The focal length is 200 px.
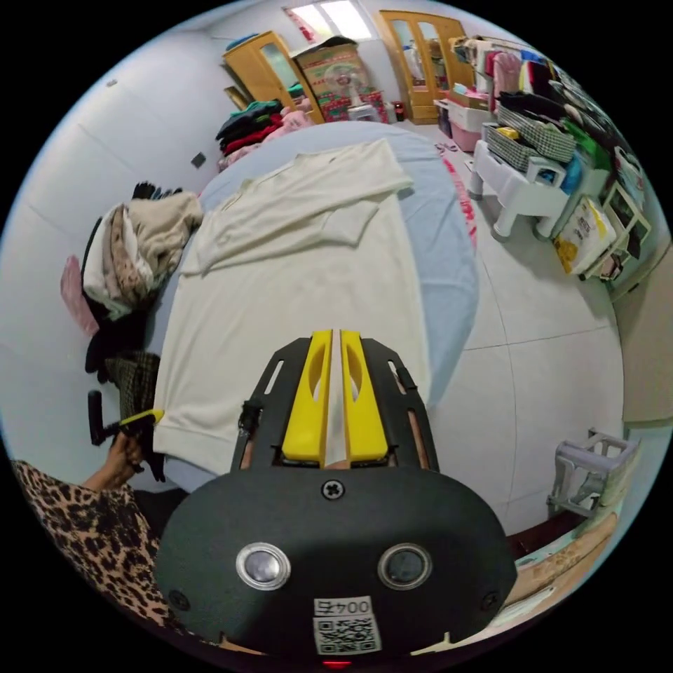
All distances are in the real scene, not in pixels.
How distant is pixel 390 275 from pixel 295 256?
0.536ft

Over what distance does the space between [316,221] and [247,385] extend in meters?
0.292

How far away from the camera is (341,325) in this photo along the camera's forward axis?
0.808 feet

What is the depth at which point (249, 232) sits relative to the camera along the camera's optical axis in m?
0.372

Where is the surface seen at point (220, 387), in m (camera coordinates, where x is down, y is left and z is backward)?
(0.078, 0.198, -0.295)

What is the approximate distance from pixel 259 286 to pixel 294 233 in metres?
0.116

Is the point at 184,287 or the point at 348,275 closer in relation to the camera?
the point at 348,275

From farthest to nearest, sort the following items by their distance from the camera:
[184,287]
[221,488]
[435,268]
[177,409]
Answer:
[184,287] > [177,409] > [435,268] > [221,488]

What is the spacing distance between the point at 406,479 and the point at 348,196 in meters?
0.388

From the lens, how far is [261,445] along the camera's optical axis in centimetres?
6.1

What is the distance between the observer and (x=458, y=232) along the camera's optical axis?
0.224 m

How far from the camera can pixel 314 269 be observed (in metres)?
0.284

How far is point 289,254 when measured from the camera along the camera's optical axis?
0.312 meters

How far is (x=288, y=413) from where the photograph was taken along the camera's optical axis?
7.2 cm

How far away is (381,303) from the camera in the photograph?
23.5 cm

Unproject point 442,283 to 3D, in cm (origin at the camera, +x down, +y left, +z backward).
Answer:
(-7.2, -13.1, -21.6)

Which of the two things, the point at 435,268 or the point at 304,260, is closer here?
the point at 435,268

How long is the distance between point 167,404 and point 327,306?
1.453 ft

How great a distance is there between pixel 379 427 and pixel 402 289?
19.8 centimetres

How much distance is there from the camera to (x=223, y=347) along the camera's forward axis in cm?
31.3

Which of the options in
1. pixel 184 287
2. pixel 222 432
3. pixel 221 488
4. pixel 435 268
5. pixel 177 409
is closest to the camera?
pixel 221 488

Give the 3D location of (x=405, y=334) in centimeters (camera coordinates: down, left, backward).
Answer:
(-0.9, -7.8, -21.4)

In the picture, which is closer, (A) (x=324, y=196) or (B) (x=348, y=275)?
(B) (x=348, y=275)
